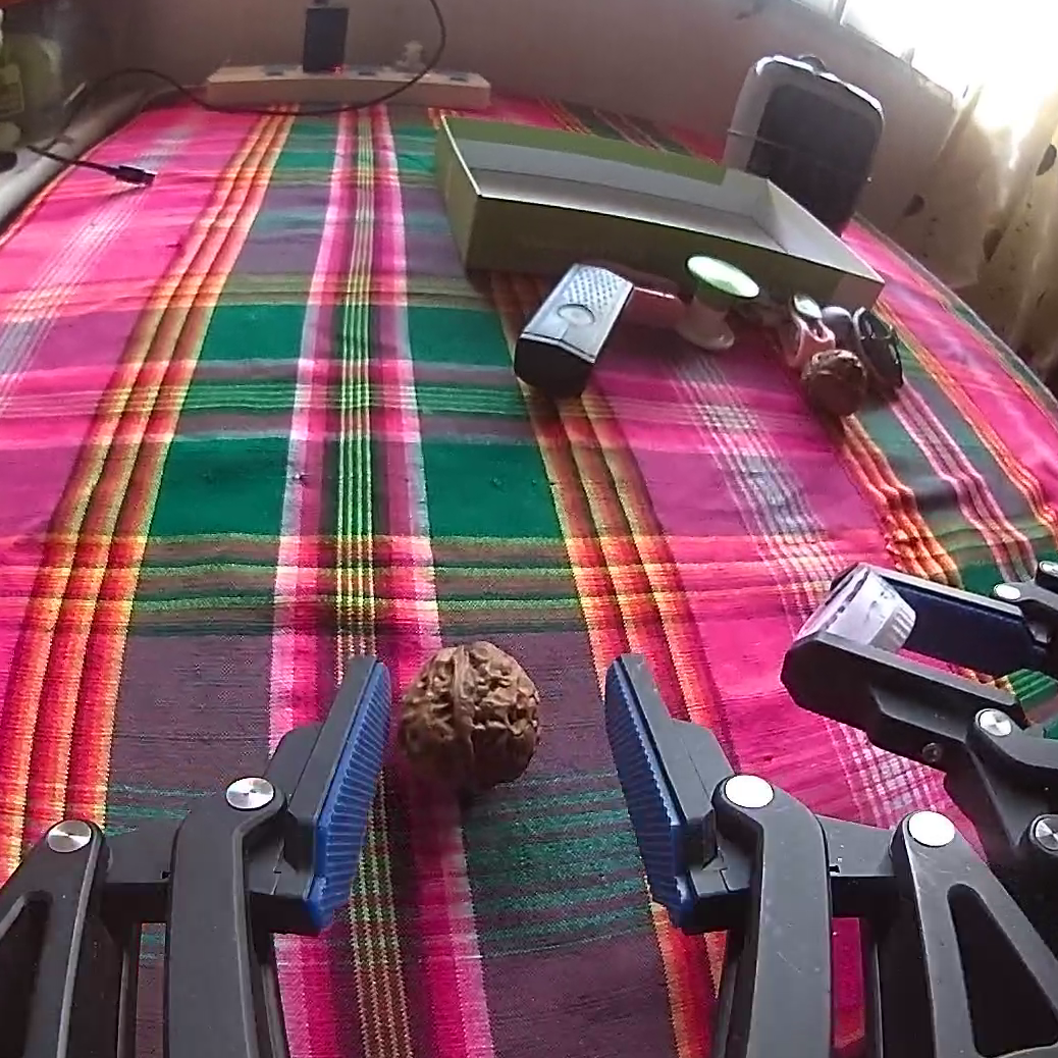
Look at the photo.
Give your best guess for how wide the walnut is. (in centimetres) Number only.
2.7

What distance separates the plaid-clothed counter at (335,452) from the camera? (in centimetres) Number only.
17.8

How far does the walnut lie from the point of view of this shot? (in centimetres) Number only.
11.0

